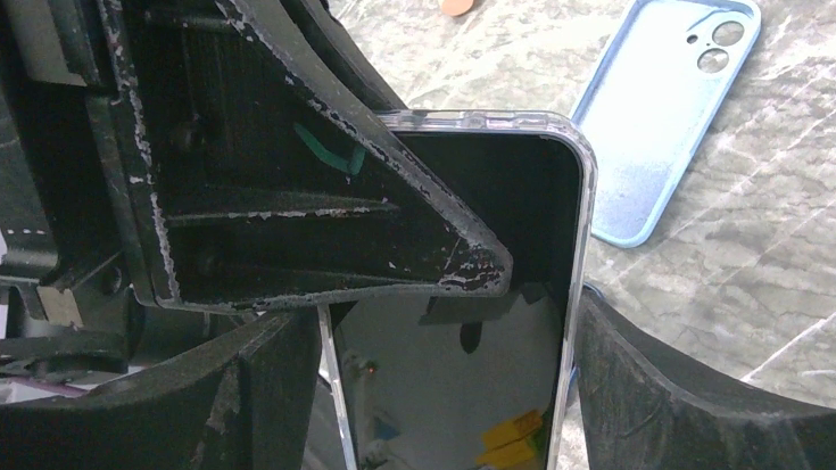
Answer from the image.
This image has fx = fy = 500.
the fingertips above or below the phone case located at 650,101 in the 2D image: below
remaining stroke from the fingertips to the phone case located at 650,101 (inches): 7
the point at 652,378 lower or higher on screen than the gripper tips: lower
